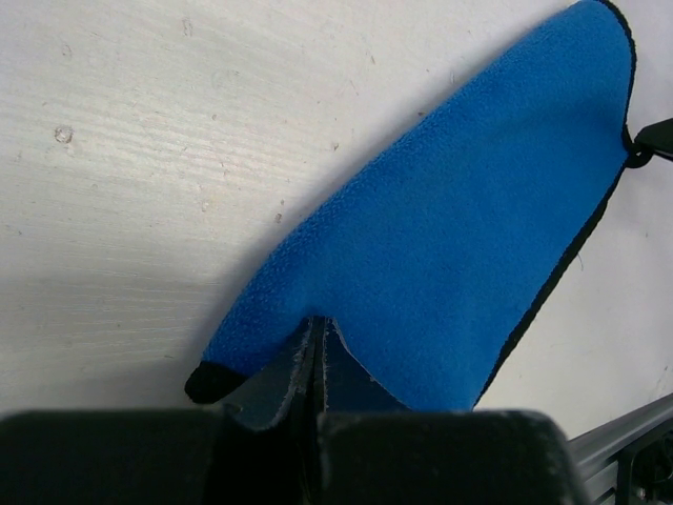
<question>what is distance of the surface at (449, 195) to the camera
Answer in cm.</question>
<answer>18.0</answer>
<question>Compared to the surface at (364, 378), how much farther from the lens is the surface at (237, 112) in cm?</question>
<answer>4.0</answer>
<question>Which would the camera see as farther away: the surface at (317, 370) or the surface at (422, 71)?</question>
<answer>surface at (422, 71)</answer>
<question>What depth would a depth sensor at the camera report for the surface at (399, 18) in cm?</question>
<answer>16.8</answer>
<question>Compute the depth of the surface at (213, 192) in camera coordinates. Answer in cm.</question>
<answer>12.8</answer>
<question>how far the surface at (213, 192) from the surface at (237, 112)
Answer in cm.</question>
<answer>2.7</answer>
<question>How long would a straight line from the surface at (317, 370) to the surface at (399, 18) be in cm?</question>
<answer>14.8</answer>
